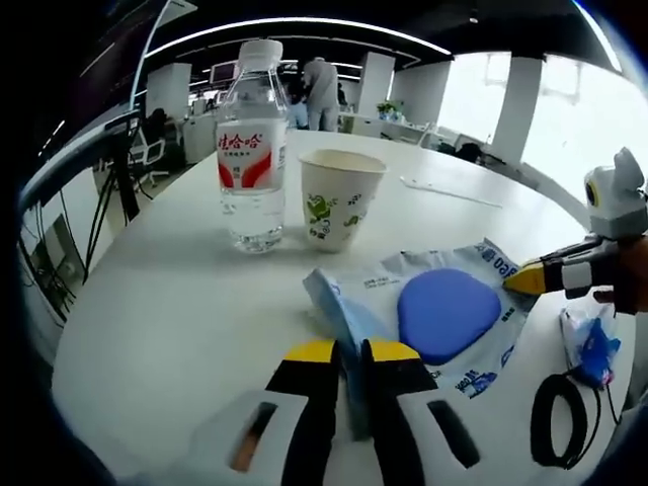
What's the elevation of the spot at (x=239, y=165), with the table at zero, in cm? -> 8.3
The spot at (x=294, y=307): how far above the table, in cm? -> 0.0
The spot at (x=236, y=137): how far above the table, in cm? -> 10.4
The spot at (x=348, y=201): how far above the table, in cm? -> 5.6
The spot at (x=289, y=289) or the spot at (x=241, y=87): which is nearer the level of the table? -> spot at (x=289, y=289)
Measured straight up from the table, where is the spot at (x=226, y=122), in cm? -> 11.5
